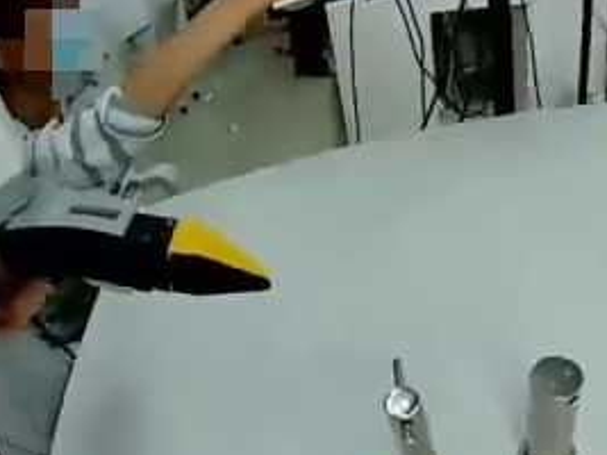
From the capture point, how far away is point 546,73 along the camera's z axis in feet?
5.878

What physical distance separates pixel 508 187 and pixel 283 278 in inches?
7.54

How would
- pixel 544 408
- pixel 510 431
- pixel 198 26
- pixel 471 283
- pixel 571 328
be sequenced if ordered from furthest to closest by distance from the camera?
pixel 198 26
pixel 471 283
pixel 571 328
pixel 510 431
pixel 544 408

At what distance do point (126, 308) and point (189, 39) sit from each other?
0.259 m

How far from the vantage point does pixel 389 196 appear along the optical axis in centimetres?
39.3

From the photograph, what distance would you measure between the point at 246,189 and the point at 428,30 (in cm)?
159.2

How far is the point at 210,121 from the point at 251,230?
294.3cm

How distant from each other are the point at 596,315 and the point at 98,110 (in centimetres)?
47.6

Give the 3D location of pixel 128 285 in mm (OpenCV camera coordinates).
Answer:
(-81, 24, 209)

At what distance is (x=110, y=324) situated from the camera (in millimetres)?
361

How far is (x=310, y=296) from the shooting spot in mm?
319

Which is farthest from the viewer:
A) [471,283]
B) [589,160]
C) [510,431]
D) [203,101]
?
[203,101]

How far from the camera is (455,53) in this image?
2.259 m

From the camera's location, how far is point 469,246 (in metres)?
0.314

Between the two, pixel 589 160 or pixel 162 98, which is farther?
pixel 162 98

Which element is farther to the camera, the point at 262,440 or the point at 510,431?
the point at 262,440

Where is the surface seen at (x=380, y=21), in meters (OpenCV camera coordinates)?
(0.262, -0.831, 1.809)

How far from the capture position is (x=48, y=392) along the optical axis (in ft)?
1.044

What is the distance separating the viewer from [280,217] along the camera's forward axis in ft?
1.353

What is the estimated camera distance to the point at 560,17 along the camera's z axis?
163.3cm

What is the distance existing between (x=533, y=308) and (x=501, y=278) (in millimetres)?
33

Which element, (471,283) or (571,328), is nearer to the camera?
(571,328)

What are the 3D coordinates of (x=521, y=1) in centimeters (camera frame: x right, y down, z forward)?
(81.0, -95.3, 166.7)
